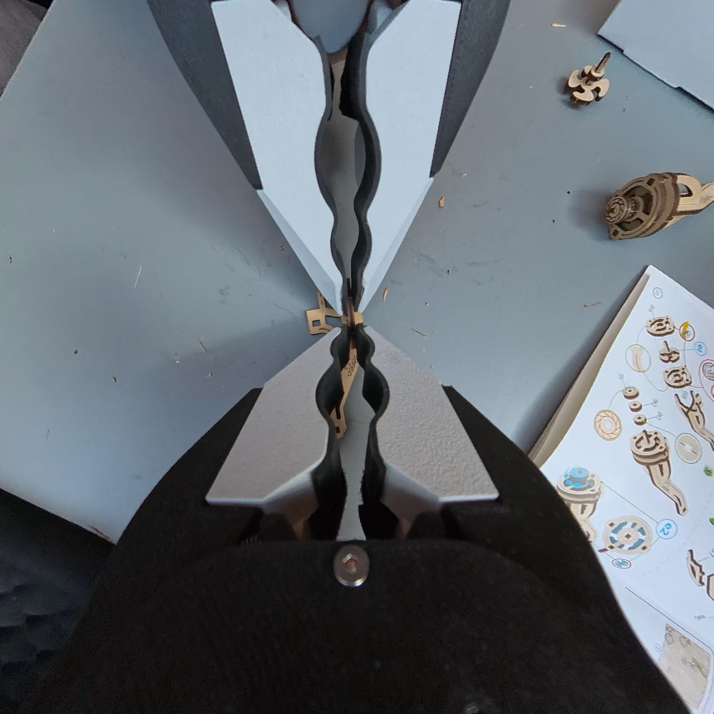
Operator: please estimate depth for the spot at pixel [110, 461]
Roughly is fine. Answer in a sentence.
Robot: In camera coordinates, the spot at pixel [110, 461] has a depth of 0.15 m.
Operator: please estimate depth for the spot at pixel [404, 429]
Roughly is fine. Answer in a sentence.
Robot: In camera coordinates, the spot at pixel [404, 429] has a depth of 0.08 m.
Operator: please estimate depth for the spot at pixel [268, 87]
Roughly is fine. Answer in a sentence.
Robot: In camera coordinates, the spot at pixel [268, 87] has a depth of 0.08 m.
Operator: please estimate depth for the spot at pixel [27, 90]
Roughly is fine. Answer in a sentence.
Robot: In camera coordinates, the spot at pixel [27, 90] has a depth of 0.16 m.
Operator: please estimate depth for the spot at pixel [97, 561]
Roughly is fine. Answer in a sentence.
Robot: In camera coordinates, the spot at pixel [97, 561] has a depth of 0.14 m.
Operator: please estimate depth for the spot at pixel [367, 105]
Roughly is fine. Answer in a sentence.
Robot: In camera coordinates, the spot at pixel [367, 105] has a depth of 0.09 m.
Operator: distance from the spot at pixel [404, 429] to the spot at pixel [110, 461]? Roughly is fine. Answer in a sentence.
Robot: The 3D distance between the spot at pixel [404, 429] and the spot at pixel [110, 461] comes to 0.16 m.
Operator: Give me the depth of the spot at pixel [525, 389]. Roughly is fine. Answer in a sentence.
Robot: The camera depth at the spot at pixel [525, 389] is 0.16 m.
